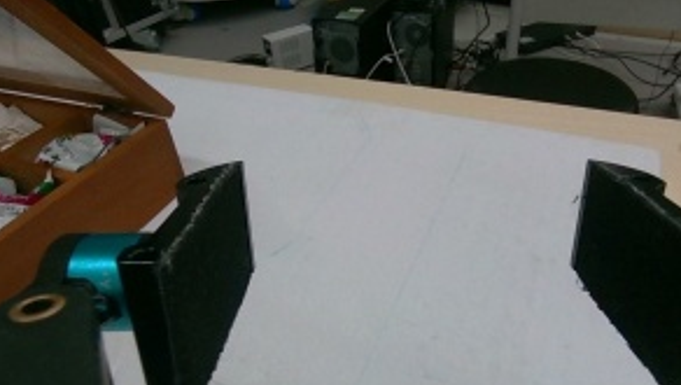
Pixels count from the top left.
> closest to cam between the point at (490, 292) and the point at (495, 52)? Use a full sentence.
Weighing the point at (490, 292) against the point at (495, 52) for camera distance, the nearer is the point at (490, 292).
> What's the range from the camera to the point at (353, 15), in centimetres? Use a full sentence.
The point at (353, 15) is at a depth of 164.4 centimetres.
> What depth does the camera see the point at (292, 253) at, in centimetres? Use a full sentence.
From the lens, the point at (292, 253) is about 28.9 centimetres away.
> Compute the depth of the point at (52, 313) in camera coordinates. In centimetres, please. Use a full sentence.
Measured from the camera, the point at (52, 313) is 6.9 centimetres away.
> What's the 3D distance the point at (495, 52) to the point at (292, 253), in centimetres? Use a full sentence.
Taking depth into account, the point at (495, 52) and the point at (292, 253) are 205.6 centimetres apart.
